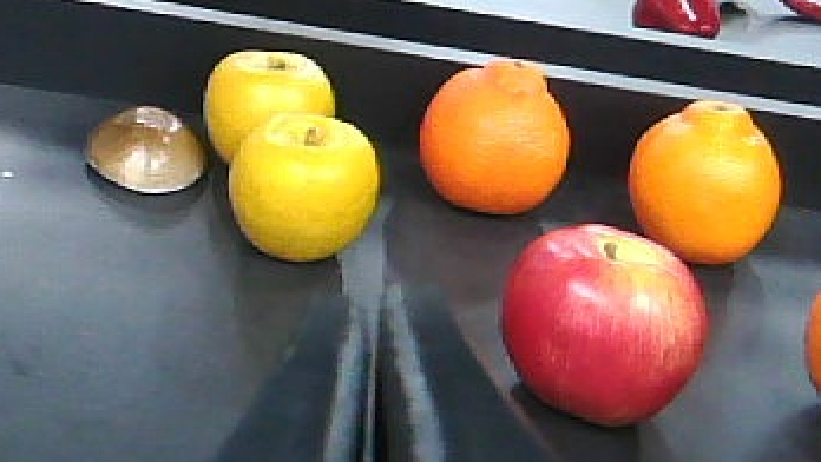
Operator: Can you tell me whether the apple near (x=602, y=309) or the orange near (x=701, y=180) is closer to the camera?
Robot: the apple
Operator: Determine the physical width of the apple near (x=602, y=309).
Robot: about 3.7 inches
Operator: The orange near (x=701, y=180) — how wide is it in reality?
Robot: about 3.6 inches
